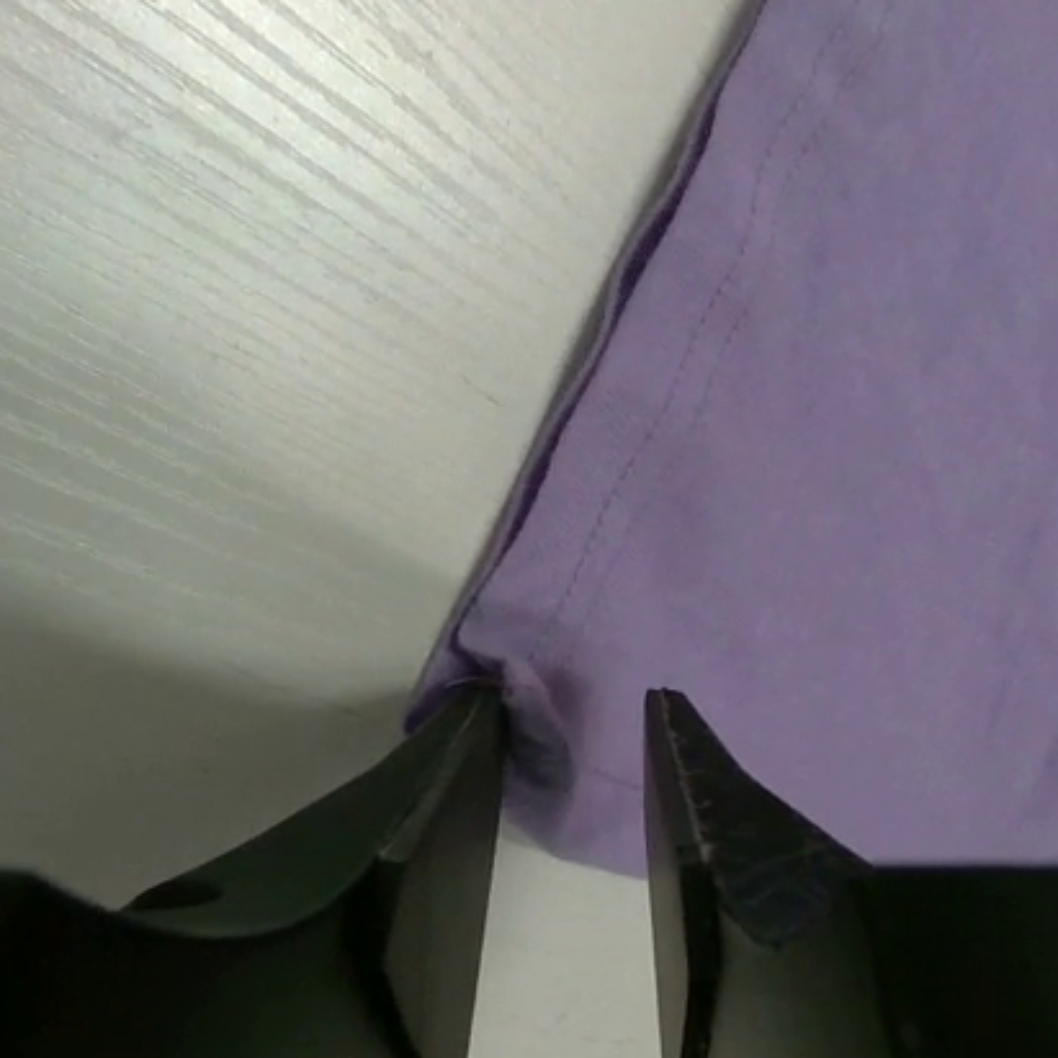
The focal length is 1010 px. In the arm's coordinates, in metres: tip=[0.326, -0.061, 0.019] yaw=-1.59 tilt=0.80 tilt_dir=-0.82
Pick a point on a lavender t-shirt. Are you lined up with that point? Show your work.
Lavender t-shirt: pixel (1012, 408)
Where the gripper would land if lowered vertically: (540, 690)
Error right in the image ≈ 0.111 m
Error up in the image ≈ 0.032 m
Image right, in the arm's axes = (cos(yaw), sin(yaw)) = (cos(-1.59), sin(-1.59)) = (-0.019, -1.000)
Image up, in the arm's axes = (-sin(yaw), cos(yaw)) = (1.000, -0.019)
Move = error right · image right + error up · image up = 0.111 · (-0.019, -1.000) + 0.032 · (1.000, -0.019) = (0.030, -0.112) m
New position = tip + move = (0.326, -0.061) + (0.030, -0.112) = (0.356, -0.173) m
Length of the move = √(0.030² + (-0.112)²) = 0.116 m
Lined up (within 0.02 m)? 0.116 ≥ 0.02, so no
